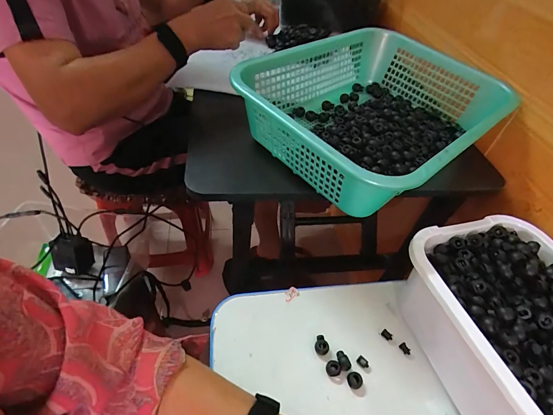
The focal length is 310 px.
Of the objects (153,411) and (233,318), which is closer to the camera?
(153,411)

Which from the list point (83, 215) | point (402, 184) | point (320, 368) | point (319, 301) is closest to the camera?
point (402, 184)

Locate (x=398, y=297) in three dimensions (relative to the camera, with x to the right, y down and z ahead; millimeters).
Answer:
(173, 127, 447)

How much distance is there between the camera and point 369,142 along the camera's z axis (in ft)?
1.588

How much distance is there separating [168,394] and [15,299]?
0.148 meters

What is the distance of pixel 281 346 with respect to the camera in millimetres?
397

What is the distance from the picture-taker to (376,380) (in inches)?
14.87

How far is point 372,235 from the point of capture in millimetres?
638

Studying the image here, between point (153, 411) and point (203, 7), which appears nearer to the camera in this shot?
point (153, 411)

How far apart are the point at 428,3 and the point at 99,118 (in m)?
0.833

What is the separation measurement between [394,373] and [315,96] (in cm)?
45.7

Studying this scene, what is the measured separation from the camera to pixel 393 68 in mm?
620

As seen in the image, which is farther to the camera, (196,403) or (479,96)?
(479,96)

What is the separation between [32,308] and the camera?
23.6cm

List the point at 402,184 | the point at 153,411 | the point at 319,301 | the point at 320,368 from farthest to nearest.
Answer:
the point at 319,301 > the point at 320,368 > the point at 402,184 > the point at 153,411

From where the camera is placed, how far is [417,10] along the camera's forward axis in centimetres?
82.3

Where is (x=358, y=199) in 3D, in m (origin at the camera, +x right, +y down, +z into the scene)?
(0.100, -0.010, 0.382)

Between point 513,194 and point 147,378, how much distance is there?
57.4 cm

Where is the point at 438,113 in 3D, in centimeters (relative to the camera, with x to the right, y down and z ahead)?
(30.0, -17.3, 58.2)

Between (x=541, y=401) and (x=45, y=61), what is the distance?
2.299 ft

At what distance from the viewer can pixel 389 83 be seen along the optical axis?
2.097 feet

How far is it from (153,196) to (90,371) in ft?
2.156

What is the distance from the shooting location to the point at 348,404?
35.7 centimetres
